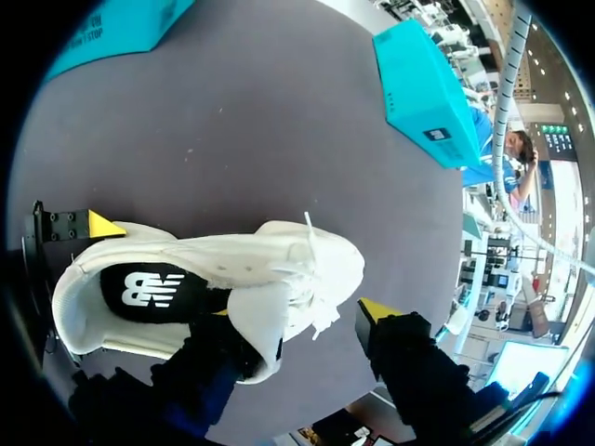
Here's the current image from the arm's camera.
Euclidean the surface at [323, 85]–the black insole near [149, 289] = 327 millimetres
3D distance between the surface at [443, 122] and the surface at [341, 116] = 208 millimetres
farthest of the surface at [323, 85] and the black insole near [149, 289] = the surface at [323, 85]
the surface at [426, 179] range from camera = 425 millimetres
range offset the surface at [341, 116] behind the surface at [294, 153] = 38 millimetres
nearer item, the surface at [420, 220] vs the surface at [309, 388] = the surface at [309, 388]
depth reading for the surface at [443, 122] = 266 millimetres
